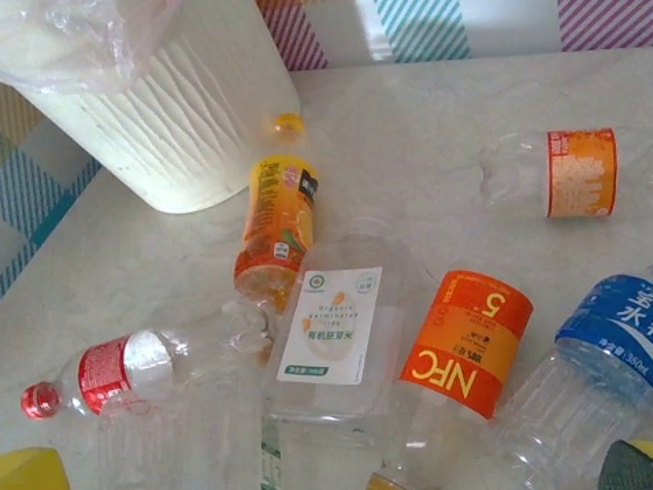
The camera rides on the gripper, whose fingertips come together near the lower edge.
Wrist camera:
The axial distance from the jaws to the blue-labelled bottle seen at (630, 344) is 15 centimeters.
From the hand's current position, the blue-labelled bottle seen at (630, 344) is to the right.
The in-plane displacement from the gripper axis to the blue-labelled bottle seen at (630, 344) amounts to 15 centimeters right and 8 centimeters down.
